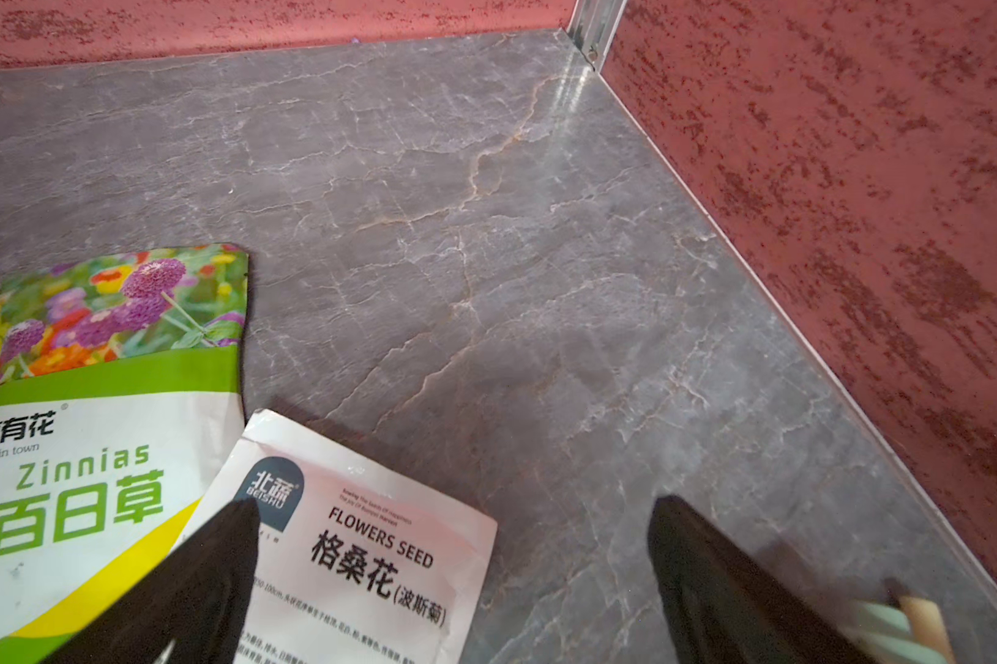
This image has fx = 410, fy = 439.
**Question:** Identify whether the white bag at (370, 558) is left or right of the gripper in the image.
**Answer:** Left

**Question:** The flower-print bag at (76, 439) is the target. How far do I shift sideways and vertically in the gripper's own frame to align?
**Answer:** Left: 153 millimetres, down: 38 millimetres

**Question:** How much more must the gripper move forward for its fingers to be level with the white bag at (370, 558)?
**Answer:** Around 33 millimetres

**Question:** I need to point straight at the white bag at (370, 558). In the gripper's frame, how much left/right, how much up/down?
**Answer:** Left: 30 millimetres, down: 64 millimetres

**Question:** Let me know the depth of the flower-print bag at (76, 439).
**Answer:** Around 168 millimetres

